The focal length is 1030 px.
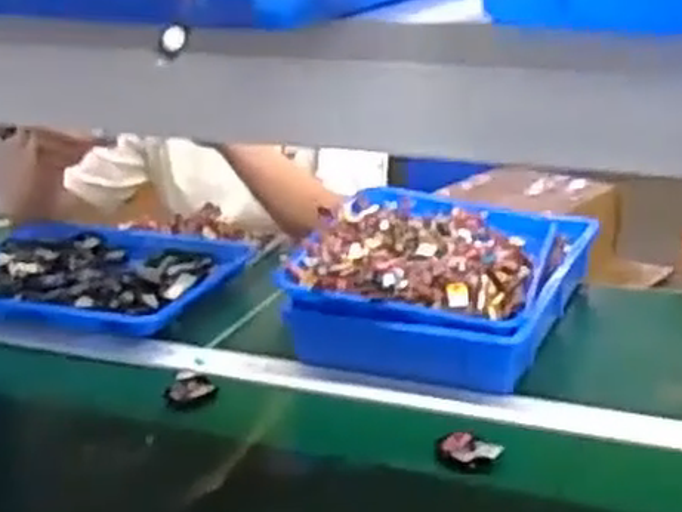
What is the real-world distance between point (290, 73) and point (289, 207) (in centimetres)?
69.2

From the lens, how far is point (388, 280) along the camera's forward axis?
0.965 meters

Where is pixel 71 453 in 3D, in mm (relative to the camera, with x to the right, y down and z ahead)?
(-378, 277, 1499)

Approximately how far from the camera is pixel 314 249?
1.032 m

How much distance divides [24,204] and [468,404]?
626 millimetres

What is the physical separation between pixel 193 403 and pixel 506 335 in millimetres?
290

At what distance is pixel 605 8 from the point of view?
35.0 centimetres

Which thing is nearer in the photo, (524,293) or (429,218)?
(524,293)

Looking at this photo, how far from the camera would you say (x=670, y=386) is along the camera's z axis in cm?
100.1

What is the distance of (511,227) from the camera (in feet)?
3.838

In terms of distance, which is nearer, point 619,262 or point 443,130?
point 443,130

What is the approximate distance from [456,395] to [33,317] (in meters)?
0.452

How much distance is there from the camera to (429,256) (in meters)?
1.028

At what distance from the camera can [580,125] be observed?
40.3 cm

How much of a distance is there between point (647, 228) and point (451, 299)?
180.3 cm

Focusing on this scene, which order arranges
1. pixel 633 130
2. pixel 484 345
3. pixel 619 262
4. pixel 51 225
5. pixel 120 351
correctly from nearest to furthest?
1. pixel 633 130
2. pixel 484 345
3. pixel 120 351
4. pixel 51 225
5. pixel 619 262

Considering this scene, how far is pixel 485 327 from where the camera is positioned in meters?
0.917

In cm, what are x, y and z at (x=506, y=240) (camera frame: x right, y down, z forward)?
(18.8, -1.8, 115.3)

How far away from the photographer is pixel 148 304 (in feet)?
3.508

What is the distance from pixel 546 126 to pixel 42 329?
782 mm

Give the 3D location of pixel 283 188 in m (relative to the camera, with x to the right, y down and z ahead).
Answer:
(-0.061, -0.072, 1.102)

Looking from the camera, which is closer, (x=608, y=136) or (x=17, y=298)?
(x=608, y=136)

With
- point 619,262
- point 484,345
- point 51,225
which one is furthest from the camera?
point 619,262
